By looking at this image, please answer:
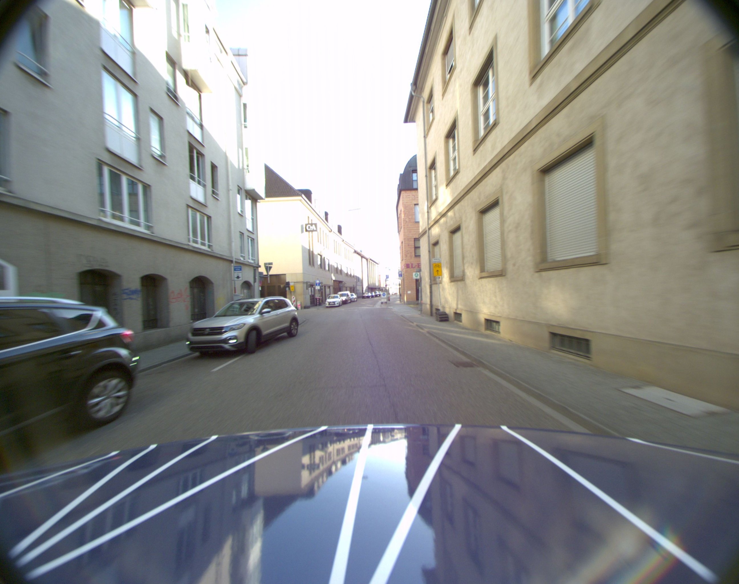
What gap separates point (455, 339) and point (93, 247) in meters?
10.2

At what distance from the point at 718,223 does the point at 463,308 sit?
7.45 metres

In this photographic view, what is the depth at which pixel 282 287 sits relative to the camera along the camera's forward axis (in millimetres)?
28929

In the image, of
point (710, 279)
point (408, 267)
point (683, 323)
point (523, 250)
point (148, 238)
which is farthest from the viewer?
point (408, 267)

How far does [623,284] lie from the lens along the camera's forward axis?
12.9 feet

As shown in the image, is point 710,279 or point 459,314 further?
point 459,314

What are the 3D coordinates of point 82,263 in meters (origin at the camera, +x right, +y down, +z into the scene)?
(-6.90, -0.74, 6.21)

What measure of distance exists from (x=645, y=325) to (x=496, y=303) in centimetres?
393

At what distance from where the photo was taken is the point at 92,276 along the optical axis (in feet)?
21.8

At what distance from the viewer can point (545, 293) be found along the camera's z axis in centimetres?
560

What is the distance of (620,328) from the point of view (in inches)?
159

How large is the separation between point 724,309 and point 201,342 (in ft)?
30.0

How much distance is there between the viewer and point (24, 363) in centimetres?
269

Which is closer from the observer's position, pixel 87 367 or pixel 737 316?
pixel 737 316

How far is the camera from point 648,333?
364 centimetres

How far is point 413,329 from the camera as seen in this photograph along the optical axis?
36.9 ft

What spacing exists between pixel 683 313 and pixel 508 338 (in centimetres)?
385

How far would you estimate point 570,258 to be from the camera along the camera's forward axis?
5111mm

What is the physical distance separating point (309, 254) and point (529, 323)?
91.1 ft

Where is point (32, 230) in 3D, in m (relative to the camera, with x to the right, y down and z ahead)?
(-6.87, -1.31, 5.28)

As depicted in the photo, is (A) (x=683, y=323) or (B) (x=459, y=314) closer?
(A) (x=683, y=323)

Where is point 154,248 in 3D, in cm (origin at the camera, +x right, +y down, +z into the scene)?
(-702, -150, 842)

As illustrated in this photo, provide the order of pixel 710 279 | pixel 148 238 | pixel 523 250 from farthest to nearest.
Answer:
1. pixel 148 238
2. pixel 523 250
3. pixel 710 279
